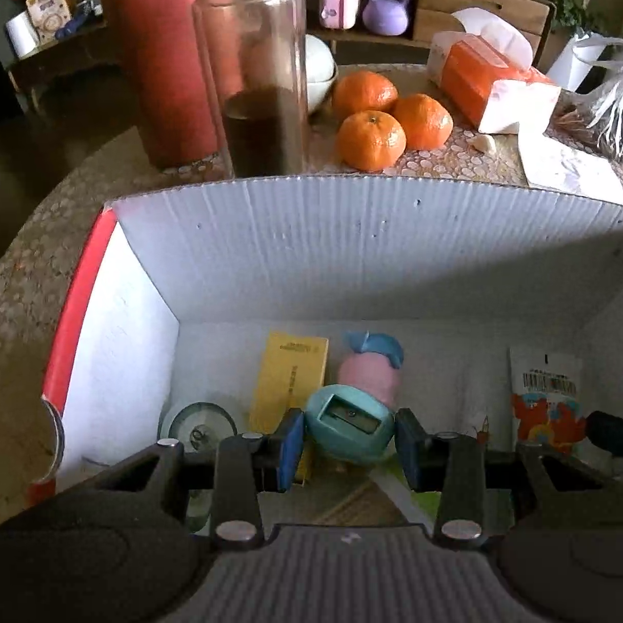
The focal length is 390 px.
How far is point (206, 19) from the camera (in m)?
0.14
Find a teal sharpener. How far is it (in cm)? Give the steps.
Position in the image: (348, 422)
Edges: (307, 401), (386, 444)
Size in the image = √((386 − 307)² + (444 − 401)²) = 90 px
True size ≈ 3.4 cm
Distance from the camera = focal length × true size ÷ size in the image = 390 × 3.4 ÷ 90 = 14.7 cm
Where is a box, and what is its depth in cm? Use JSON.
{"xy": [183, 283], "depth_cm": 18.6}
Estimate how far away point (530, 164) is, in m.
0.31
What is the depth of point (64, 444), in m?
0.10
